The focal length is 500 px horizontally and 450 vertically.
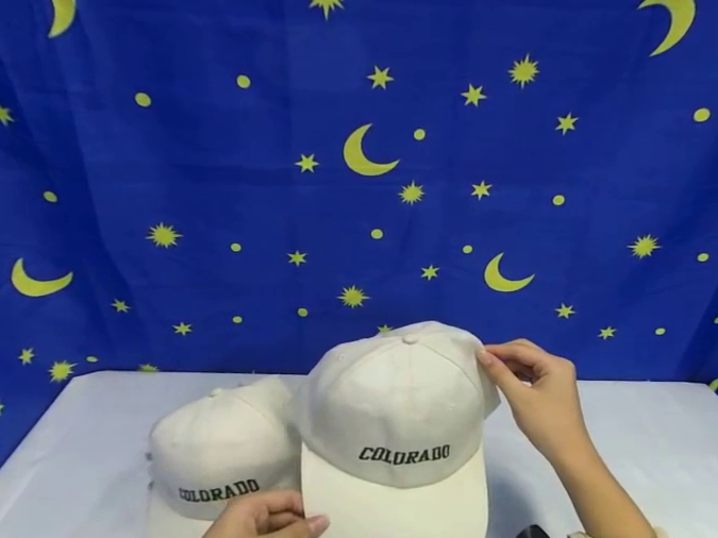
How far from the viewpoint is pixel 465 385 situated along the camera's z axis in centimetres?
43.1

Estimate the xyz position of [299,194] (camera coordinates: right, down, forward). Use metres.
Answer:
(-0.075, -0.104, 0.646)

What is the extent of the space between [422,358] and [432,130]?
326 millimetres

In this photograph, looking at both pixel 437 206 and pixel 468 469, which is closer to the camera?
pixel 468 469

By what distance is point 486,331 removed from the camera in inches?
29.83

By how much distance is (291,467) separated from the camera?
0.518 meters

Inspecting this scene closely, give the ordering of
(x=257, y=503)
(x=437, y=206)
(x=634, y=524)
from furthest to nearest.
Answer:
1. (x=437, y=206)
2. (x=257, y=503)
3. (x=634, y=524)

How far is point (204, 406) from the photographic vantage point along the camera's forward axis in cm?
52.1

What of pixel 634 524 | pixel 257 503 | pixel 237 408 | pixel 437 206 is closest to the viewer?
pixel 634 524

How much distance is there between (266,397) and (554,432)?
0.943 feet

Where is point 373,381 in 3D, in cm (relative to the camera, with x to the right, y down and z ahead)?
(1.2, 10.6, 42.1)

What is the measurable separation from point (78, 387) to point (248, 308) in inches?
11.50

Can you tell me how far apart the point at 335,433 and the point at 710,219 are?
557 millimetres

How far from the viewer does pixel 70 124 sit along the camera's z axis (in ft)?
1.850

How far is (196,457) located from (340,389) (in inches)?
6.91

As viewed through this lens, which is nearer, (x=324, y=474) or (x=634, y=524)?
(x=634, y=524)

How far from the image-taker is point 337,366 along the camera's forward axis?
0.453 meters

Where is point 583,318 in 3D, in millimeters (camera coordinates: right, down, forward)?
(329, 81, 720)

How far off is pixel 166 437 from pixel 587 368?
615mm

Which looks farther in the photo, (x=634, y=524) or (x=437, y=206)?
(x=437, y=206)

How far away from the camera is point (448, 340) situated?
1.479ft

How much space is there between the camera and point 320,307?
29.36 inches

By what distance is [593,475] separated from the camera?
40.1cm
